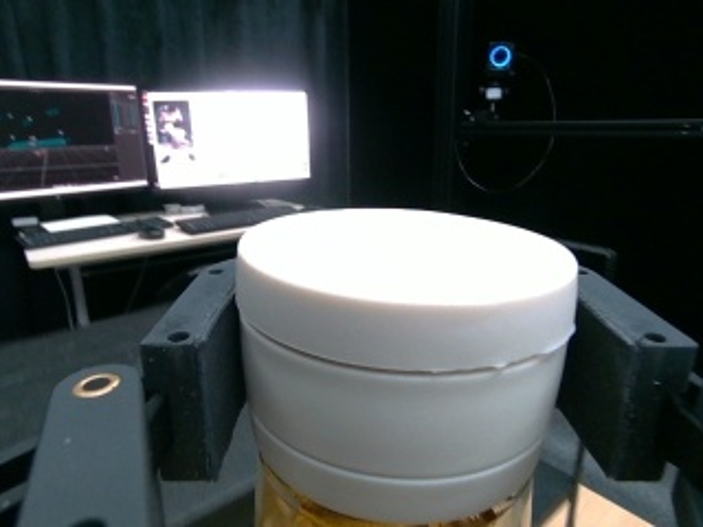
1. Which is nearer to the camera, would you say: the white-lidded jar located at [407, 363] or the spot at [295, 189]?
The white-lidded jar located at [407, 363].
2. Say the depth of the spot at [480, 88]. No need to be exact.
1.4 m.
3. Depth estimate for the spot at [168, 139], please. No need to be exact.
1.7 m.
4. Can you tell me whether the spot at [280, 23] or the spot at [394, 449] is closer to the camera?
The spot at [394, 449].
